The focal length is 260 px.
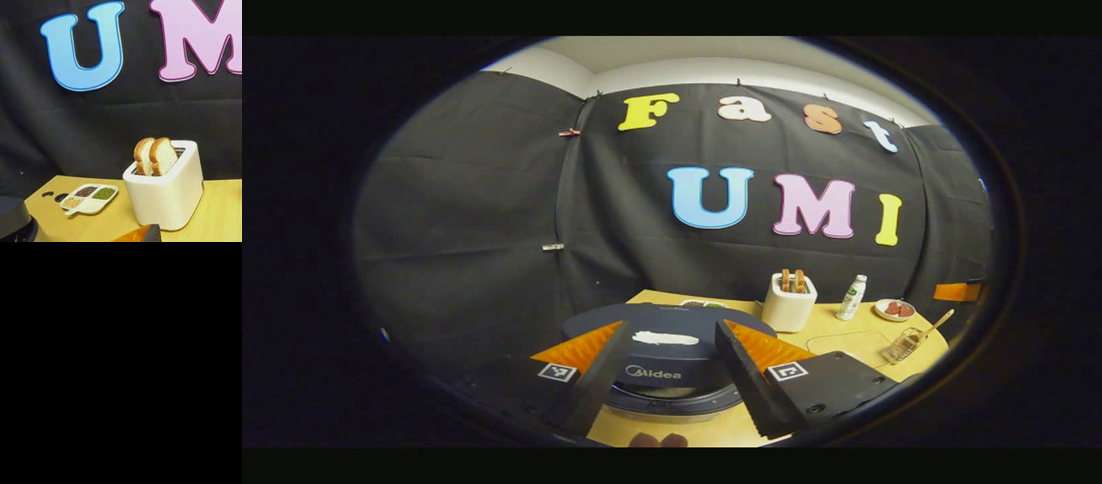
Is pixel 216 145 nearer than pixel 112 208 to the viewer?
No

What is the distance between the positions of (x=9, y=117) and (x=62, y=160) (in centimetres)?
31.5

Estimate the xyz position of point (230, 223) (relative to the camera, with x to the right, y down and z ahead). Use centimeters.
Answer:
(22.8, 26.7, 47.5)

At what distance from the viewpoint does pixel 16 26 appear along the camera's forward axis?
0.897 meters

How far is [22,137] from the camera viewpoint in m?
1.002

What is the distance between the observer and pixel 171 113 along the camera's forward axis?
0.774 meters

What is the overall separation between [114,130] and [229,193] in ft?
1.458

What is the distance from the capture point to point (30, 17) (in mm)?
868

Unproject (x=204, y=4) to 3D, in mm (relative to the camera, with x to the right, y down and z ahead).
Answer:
(225, -401, 647)

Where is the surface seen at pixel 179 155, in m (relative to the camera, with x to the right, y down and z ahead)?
(0.140, 0.095, 0.589)

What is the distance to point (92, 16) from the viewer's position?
0.773 meters

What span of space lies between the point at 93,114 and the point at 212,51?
460mm

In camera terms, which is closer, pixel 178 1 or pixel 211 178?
pixel 178 1

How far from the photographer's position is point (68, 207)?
67.5cm

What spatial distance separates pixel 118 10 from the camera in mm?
738

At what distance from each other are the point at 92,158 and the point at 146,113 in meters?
0.291

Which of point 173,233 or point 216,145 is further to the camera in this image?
point 216,145

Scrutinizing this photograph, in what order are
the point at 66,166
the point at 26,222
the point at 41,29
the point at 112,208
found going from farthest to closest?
the point at 66,166 > the point at 41,29 > the point at 112,208 > the point at 26,222

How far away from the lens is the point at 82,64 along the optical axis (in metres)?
0.831

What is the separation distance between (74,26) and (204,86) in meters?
0.504

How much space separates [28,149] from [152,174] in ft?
2.217

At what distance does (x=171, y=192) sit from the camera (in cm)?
47.5

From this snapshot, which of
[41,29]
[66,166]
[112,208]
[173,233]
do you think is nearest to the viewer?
[173,233]
